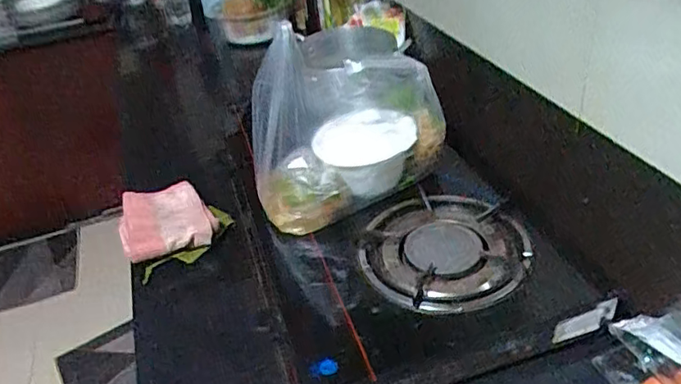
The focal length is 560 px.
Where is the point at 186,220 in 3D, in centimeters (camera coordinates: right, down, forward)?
(-24.9, 4.6, 91.0)

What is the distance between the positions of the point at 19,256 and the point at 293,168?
6.567 feet

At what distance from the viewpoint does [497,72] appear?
2.740ft

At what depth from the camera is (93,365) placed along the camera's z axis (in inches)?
71.64

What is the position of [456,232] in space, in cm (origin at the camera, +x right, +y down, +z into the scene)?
(14.3, 5.0, 69.1)

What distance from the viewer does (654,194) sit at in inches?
26.56

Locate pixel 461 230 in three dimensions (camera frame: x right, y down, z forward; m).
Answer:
(0.151, 0.047, 0.693)

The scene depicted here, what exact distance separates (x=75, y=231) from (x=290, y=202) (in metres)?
1.802

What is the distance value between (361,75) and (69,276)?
2.027 m

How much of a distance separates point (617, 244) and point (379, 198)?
30.3 centimetres

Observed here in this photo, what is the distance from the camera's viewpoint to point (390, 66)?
66.2cm

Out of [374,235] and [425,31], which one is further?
[425,31]

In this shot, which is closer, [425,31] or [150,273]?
[150,273]

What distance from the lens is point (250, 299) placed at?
0.904m

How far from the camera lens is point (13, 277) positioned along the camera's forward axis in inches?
88.88

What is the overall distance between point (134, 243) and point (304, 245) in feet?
0.890

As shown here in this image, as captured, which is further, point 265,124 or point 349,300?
point 349,300

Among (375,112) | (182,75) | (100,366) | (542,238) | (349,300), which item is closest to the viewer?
(542,238)

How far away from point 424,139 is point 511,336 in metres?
0.277

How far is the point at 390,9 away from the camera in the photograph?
109.0cm

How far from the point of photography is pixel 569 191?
0.690 meters

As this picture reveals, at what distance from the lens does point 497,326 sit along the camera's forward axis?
23.01 inches

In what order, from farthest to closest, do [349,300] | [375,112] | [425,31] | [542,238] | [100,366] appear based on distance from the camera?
[100,366], [425,31], [349,300], [375,112], [542,238]
